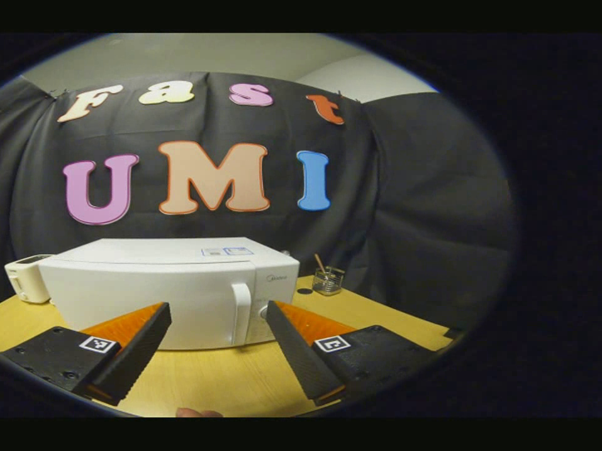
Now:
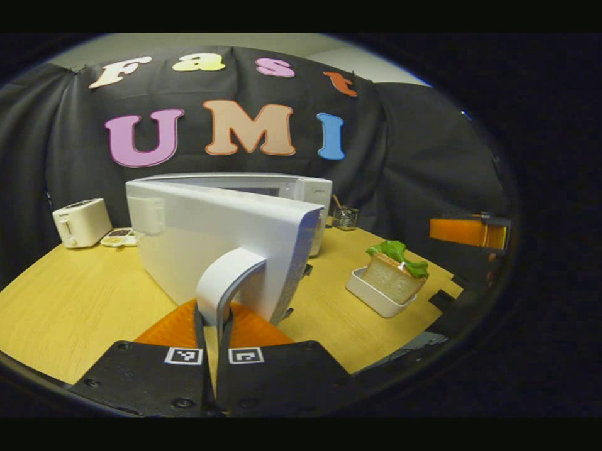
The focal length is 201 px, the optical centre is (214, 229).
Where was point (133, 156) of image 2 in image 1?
[87, 211]
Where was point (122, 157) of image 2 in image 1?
[78, 211]
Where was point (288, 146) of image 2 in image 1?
[260, 199]
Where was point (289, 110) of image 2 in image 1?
[263, 150]
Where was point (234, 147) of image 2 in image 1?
[193, 205]
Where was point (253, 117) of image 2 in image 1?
[217, 163]
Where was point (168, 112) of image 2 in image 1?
[122, 159]
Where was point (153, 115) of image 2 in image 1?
[108, 162]
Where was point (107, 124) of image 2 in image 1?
[64, 169]
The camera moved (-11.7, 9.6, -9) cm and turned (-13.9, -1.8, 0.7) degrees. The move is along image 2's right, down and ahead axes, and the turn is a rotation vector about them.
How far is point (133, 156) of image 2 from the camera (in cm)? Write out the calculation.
Same point in image 1: (87, 211)
Lens distortion: too large to triangulate
Depth by eye ≈ 64.3 cm
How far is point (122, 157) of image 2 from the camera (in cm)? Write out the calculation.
Same point in image 1: (78, 211)
Lens distortion: too large to triangulate
Depth by eye ≈ 63.9 cm
